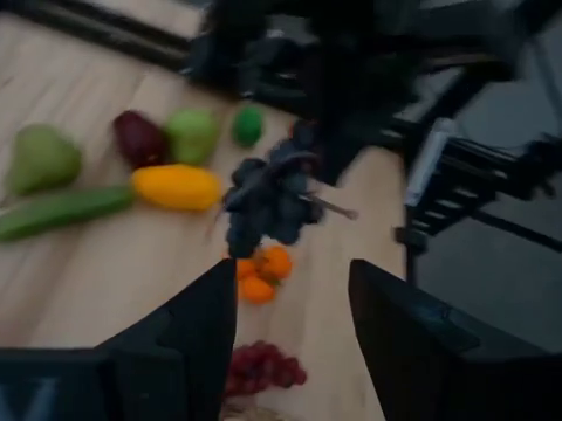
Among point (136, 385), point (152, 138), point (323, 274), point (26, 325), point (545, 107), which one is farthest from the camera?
point (545, 107)

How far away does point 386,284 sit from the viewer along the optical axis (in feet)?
0.290

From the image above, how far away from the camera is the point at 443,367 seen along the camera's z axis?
64mm

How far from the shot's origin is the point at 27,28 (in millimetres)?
581

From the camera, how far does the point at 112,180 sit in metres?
0.502

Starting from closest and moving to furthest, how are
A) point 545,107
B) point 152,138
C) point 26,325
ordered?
point 26,325, point 152,138, point 545,107

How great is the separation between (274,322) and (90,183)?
302 mm

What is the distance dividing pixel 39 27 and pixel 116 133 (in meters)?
0.278

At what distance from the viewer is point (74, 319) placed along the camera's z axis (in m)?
0.406

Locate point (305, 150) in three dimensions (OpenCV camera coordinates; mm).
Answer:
(16, -42, 265)

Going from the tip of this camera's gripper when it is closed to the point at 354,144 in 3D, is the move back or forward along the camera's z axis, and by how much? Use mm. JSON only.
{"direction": "forward", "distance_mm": 143}

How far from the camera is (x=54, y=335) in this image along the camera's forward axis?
392mm

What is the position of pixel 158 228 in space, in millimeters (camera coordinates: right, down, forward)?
(-161, 24, 491)

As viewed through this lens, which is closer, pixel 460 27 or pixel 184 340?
pixel 184 340

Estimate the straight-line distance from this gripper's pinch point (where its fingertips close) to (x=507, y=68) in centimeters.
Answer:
17.0

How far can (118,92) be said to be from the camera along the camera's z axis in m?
0.578

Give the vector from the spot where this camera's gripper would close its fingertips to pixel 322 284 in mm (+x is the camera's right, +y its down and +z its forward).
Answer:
(52, 84, 422)

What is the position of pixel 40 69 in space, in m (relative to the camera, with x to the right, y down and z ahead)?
(-0.363, -0.213, 0.552)

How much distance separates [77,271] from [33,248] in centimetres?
5.8

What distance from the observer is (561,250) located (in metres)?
2.054

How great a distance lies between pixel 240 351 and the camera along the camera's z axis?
413mm

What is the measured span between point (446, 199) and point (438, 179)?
6.6 centimetres

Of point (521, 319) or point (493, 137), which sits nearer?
point (521, 319)

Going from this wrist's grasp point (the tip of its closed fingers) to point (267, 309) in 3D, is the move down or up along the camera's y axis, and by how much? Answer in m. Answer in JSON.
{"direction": "down", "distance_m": 0.107}

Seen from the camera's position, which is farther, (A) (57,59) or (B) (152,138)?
(A) (57,59)

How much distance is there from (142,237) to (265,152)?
0.243 metres

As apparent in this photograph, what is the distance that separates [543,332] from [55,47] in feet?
6.831
